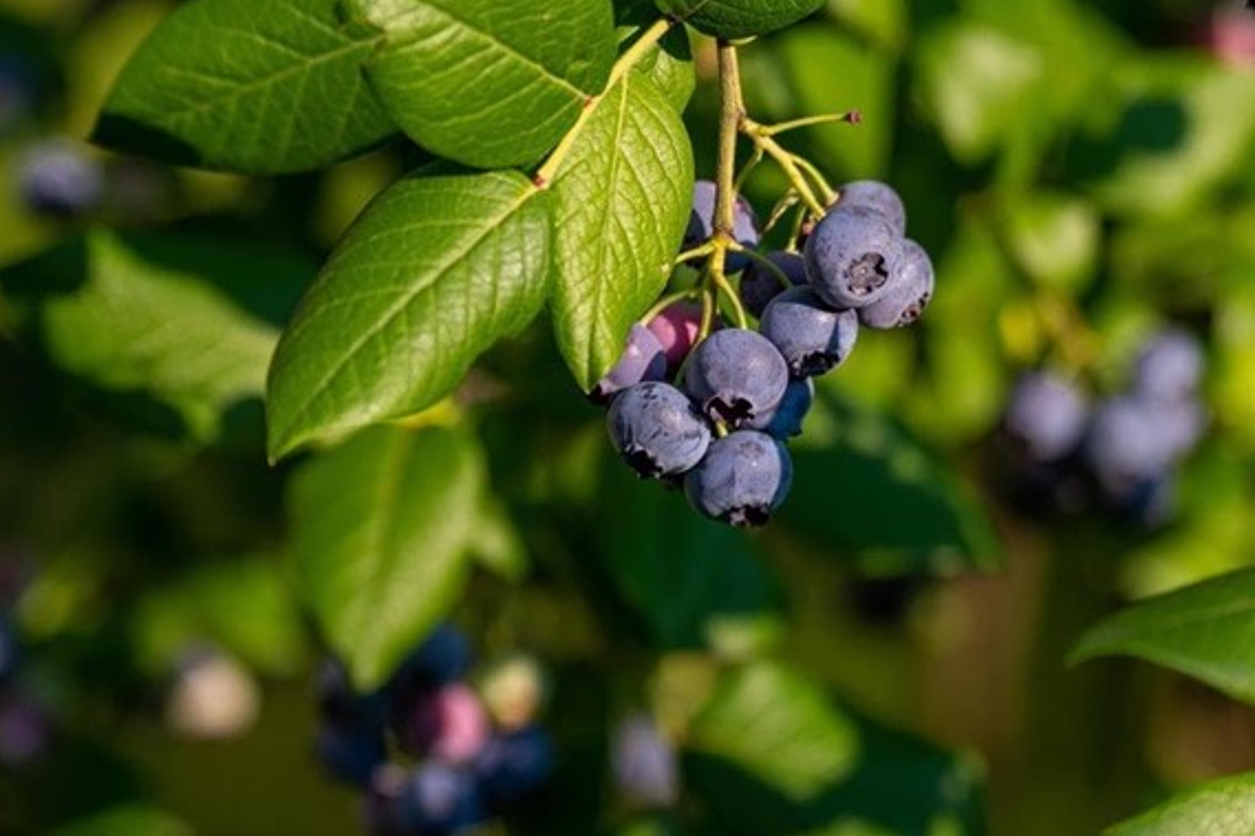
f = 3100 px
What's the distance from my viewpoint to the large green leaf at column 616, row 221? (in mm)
About 464 mm.
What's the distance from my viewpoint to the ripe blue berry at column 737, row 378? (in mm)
About 459 mm.
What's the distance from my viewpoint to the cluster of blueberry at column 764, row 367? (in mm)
About 460 mm.
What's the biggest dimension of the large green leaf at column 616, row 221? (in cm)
About 4.7 cm.
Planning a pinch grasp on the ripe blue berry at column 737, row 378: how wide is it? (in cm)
About 1.5 cm.
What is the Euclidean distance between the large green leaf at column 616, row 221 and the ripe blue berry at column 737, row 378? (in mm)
About 30 mm.
